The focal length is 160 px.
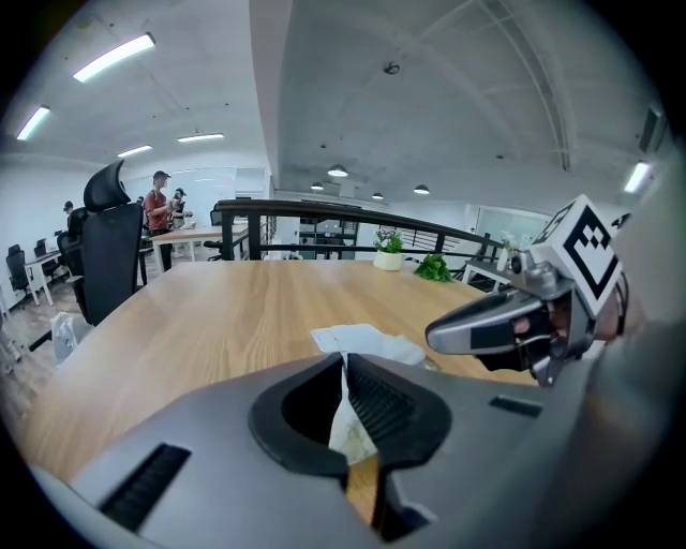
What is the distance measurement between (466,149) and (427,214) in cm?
263.7

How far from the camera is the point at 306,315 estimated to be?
32.5 cm

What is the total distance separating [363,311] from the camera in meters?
0.364

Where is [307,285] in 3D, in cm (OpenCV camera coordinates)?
(-10.1, 3.3, 46.5)

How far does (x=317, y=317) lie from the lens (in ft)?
1.060

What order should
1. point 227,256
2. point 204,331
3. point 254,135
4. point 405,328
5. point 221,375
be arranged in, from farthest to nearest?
1. point 254,135
2. point 227,256
3. point 405,328
4. point 204,331
5. point 221,375

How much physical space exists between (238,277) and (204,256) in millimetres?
3412

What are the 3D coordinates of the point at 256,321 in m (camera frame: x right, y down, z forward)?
(-0.163, 0.090, 0.285)

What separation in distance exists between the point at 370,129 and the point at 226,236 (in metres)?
4.355

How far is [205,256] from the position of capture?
276.5 centimetres

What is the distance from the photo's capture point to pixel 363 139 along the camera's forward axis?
365.3cm

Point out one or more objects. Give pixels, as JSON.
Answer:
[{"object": "pack", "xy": [364, 341]}]

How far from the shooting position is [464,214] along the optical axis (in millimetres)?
4386

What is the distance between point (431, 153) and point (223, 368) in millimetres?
5705

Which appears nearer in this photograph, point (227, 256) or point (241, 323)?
point (241, 323)

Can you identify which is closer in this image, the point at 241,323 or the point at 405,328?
the point at 241,323

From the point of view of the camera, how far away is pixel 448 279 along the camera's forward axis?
0.646 metres

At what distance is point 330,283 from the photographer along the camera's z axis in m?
0.496
